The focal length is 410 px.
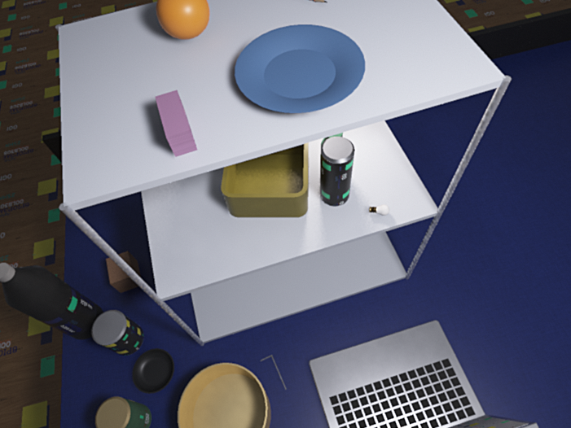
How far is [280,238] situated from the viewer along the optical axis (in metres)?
0.71

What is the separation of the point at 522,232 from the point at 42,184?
2.24 m

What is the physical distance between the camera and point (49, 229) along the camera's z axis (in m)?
2.05

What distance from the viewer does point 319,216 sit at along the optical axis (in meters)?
0.73

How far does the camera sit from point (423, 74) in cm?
48.0

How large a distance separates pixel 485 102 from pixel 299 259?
2.484 feet

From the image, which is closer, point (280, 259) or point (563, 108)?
point (280, 259)

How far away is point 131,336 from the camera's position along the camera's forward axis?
2.890 feet

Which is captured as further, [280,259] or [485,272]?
[485,272]

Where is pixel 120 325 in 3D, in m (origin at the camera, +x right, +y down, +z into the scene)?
(-0.343, 0.233, 0.851)

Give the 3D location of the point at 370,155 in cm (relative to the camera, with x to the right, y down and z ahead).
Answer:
(16.2, -11.1, 79.1)

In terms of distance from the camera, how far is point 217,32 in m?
0.55

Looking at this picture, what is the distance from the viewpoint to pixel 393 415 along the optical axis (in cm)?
82.5

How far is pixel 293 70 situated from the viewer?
0.49m

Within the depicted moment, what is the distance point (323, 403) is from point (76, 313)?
551 mm

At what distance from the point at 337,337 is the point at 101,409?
0.49 m
